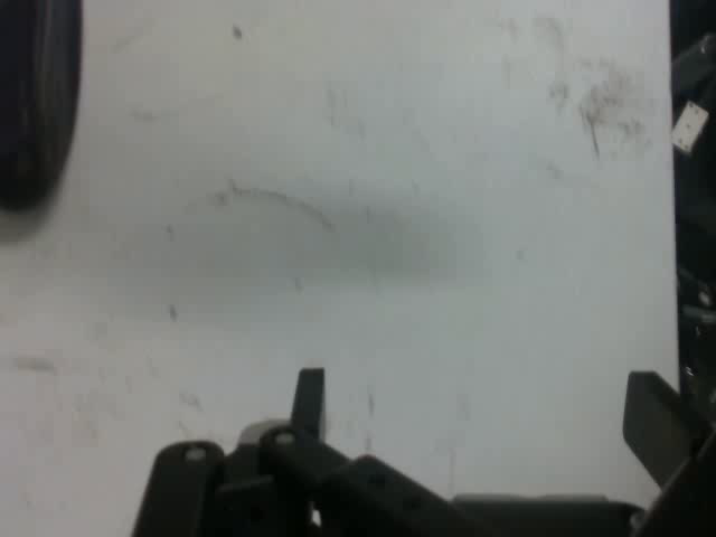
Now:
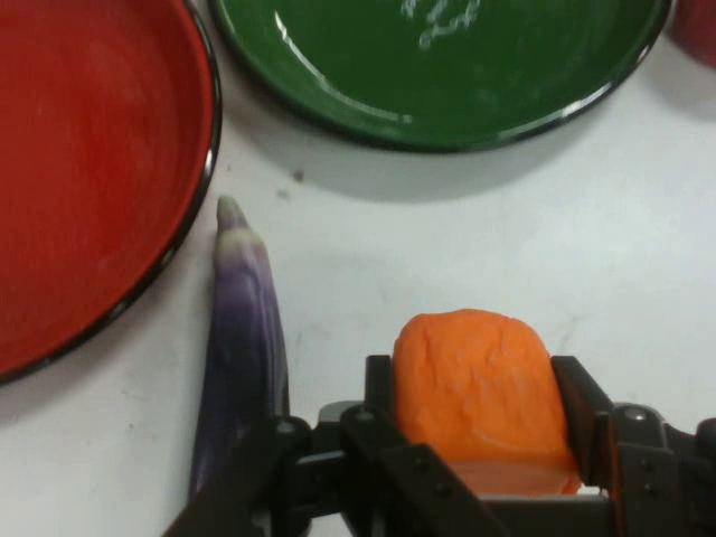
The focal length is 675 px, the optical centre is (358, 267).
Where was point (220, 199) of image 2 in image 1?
out of view
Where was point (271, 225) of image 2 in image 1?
out of view
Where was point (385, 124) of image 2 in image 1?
out of view
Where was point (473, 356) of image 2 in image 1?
out of view
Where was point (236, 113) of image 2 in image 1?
out of view
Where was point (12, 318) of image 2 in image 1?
out of view
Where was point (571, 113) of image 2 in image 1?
out of view
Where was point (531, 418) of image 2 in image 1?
out of view
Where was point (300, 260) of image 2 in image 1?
out of view
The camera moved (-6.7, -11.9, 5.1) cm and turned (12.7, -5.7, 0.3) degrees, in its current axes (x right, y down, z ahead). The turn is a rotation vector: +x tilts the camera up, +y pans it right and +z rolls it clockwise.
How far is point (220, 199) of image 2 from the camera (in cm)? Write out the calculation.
Same point in image 1: out of view, so can't triangulate
Depth ≈ 29.0 cm
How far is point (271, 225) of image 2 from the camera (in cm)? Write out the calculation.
Same point in image 1: out of view, so can't triangulate
Depth ≈ 30.3 cm
